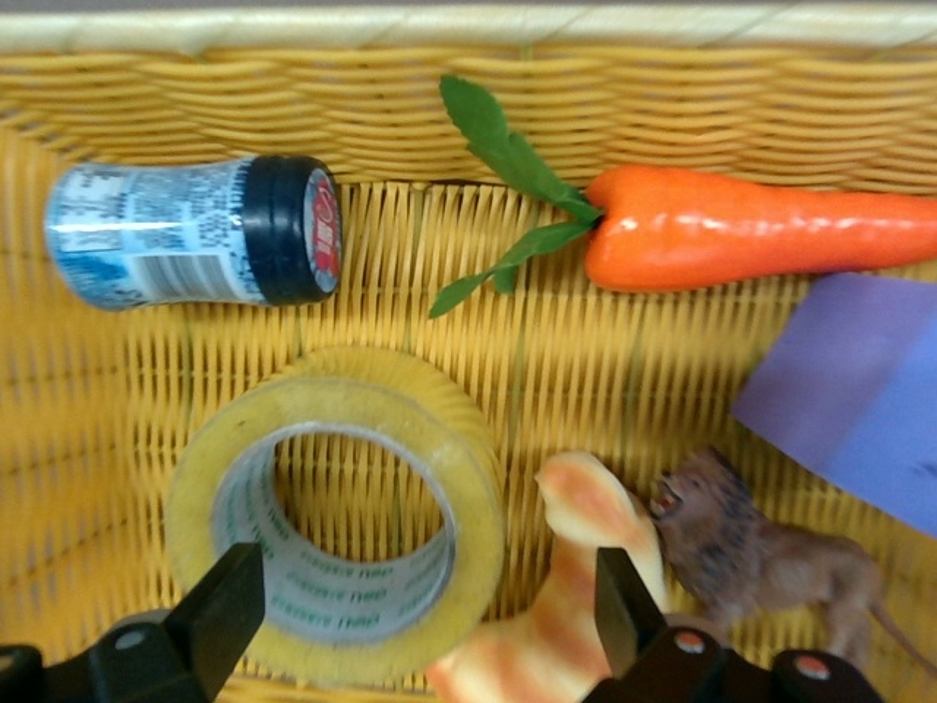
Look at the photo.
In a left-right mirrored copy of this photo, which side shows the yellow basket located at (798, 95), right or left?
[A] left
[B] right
[A]
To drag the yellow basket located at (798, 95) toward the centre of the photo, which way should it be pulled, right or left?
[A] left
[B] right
[A]
